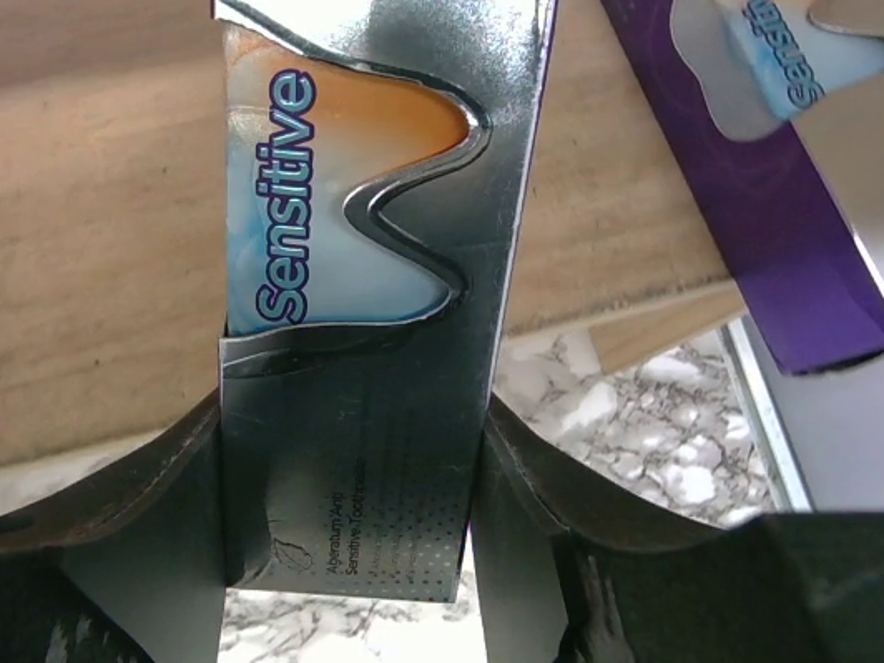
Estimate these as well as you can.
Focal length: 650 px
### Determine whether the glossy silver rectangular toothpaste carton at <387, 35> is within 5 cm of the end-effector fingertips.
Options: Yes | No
No

